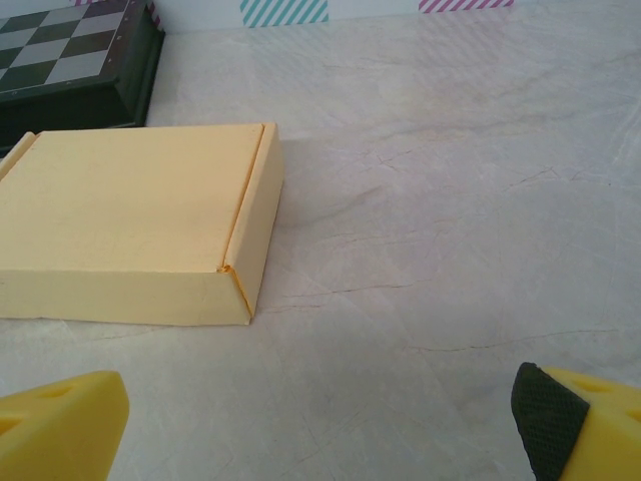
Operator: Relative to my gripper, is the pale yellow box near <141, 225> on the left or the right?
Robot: left
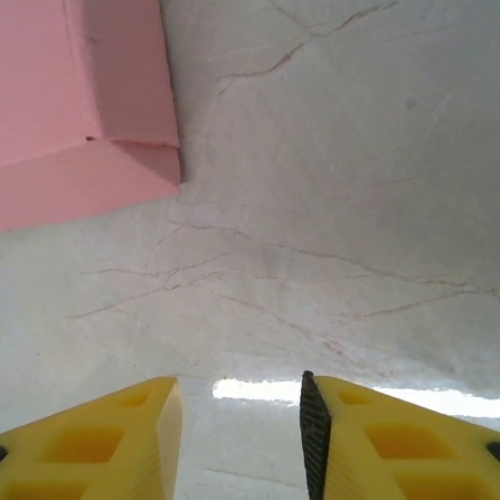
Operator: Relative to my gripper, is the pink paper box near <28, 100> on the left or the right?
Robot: left
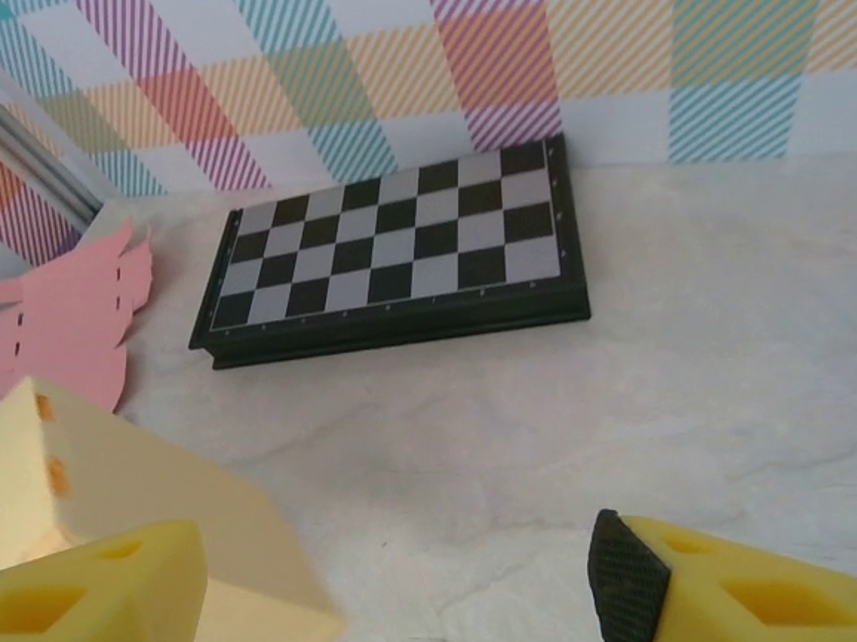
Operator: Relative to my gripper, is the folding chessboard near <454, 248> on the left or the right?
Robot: right
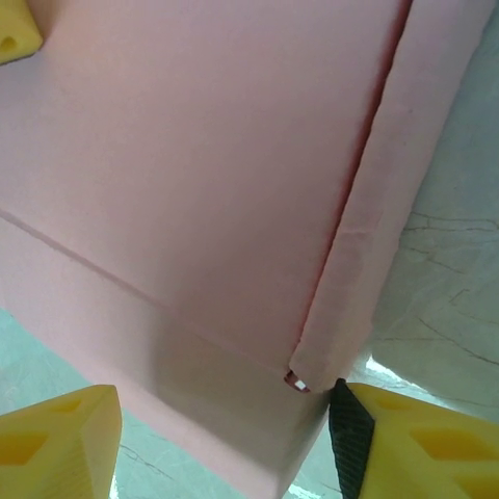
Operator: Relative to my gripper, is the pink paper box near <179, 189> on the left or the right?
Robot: left
